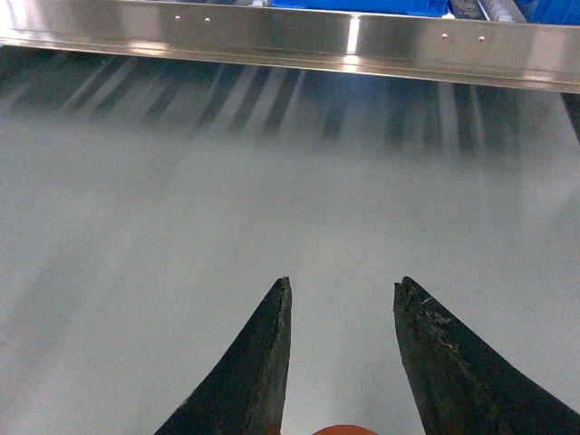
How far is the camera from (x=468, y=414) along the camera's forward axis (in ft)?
0.212

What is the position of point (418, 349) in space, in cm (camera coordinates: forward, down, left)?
(7.6, 2.6, -2.6)

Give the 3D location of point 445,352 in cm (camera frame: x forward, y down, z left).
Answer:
(7.3, 2.6, -3.0)

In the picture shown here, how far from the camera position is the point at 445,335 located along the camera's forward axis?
74mm

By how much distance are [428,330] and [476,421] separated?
2.1cm

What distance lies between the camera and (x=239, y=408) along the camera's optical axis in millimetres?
60

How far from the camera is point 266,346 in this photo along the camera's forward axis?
0.073 metres

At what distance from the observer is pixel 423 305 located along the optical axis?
81 millimetres

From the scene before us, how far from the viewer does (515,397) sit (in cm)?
5.8

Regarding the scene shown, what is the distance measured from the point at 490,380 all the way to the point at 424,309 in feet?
0.062

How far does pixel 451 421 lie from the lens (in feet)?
0.220

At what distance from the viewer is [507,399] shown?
6.4 cm

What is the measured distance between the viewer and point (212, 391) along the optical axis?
63 millimetres

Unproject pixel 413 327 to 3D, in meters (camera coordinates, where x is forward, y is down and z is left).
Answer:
(0.086, 0.024, -0.028)
